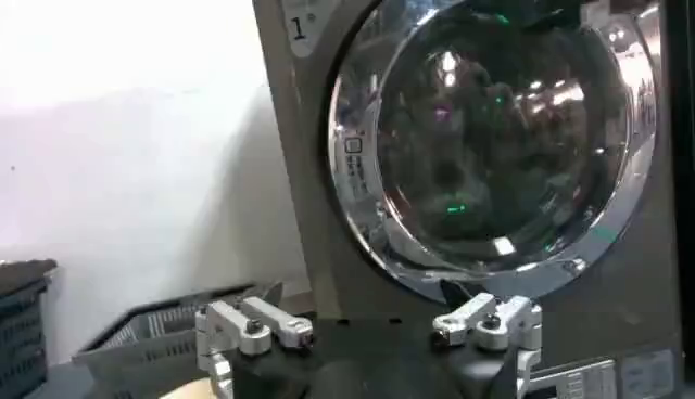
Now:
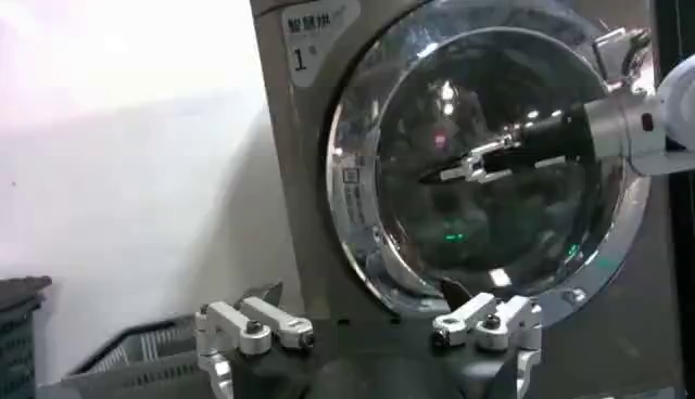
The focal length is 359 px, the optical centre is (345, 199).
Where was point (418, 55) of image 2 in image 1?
[418, 22]
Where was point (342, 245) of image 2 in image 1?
[346, 217]
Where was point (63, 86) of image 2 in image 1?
[56, 66]
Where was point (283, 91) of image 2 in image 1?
[283, 63]
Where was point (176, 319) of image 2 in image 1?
[182, 298]
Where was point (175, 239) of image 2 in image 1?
[177, 219]
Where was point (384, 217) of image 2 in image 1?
[388, 191]
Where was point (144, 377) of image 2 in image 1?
[153, 354]
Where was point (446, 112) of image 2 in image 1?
[448, 83]
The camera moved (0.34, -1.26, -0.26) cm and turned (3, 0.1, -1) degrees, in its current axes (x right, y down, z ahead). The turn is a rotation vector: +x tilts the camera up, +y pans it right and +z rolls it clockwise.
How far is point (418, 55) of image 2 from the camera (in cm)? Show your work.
In image 1: (418, 22)
Lens distortion: small
Without the rotation = (418, 22) rotated by (-3, -0.1, 1) degrees = (418, 46)
Disparity in y = 46 - 55 = -9 px, too small to triangulate
Depth: about 50.9 cm
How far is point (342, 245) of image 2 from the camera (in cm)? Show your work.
In image 1: (346, 217)
Lens distortion: small
Without the rotation = (346, 217) rotated by (-3, -0.1, 1) degrees = (345, 236)
Disparity in y = 236 - 245 = -9 px, too small to triangulate
Depth: about 53.6 cm
